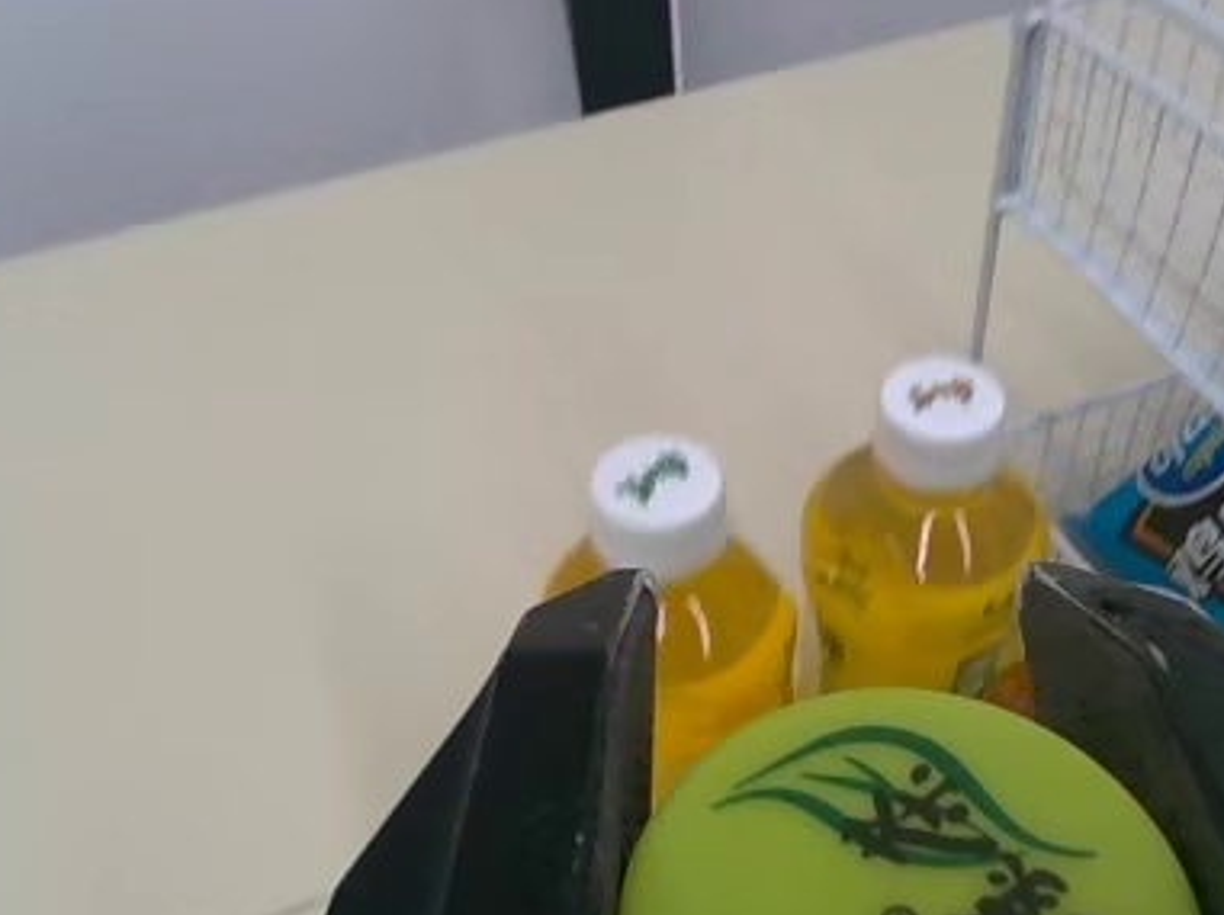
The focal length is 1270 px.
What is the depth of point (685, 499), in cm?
26.5
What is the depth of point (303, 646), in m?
0.431
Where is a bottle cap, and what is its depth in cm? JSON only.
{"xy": [656, 489], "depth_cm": 26.7}
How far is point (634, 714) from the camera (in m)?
0.083
